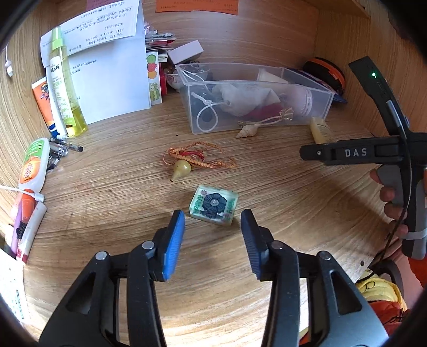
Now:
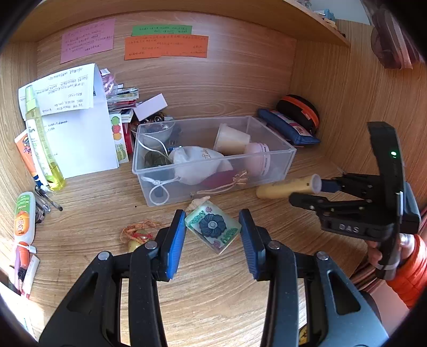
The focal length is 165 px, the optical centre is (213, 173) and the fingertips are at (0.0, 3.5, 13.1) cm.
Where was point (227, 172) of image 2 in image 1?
[274, 104]
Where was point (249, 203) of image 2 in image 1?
[297, 137]
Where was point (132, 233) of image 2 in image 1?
[179, 153]
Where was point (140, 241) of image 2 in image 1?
[190, 161]
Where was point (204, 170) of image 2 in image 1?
[253, 98]
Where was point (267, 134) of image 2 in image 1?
[304, 80]
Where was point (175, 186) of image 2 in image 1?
[223, 113]
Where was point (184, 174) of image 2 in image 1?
[234, 99]
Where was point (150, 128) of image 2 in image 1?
[187, 69]
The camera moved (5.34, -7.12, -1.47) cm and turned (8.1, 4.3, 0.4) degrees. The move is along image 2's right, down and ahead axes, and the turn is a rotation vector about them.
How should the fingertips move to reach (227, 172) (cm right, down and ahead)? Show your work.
In image 1: (274, 104)
Lens distortion: too large to triangulate
Depth ≈ 24.0 cm
Right of the camera = (x − centre x) × depth / focal length = (227 − 213) × 24.0 / 165 = 2.0 cm
Down from the camera = (y − centre y) × depth / focal length = (172 − 173) × 24.0 / 165 = -0.1 cm
Offset = (right, down, depth) − fingertips = (2.0, -0.1, 24.0) − (0.0, 3.5, 13.1) = (2.0, -3.6, 10.9) cm
Between the fingers? no
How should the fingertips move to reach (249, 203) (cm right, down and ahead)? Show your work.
In image 1: (297, 137)
Lens distortion: too large to triangulate
Depth ≈ 25.5 cm
Right of the camera ≈ 5.8 cm
Down from the camera ≈ 4.8 cm
Offset = (right, down, depth) − fingertips = (5.8, 4.8, 25.5) − (0.0, 3.5, 13.1) = (5.8, 1.3, 12.4) cm
Between the fingers? no
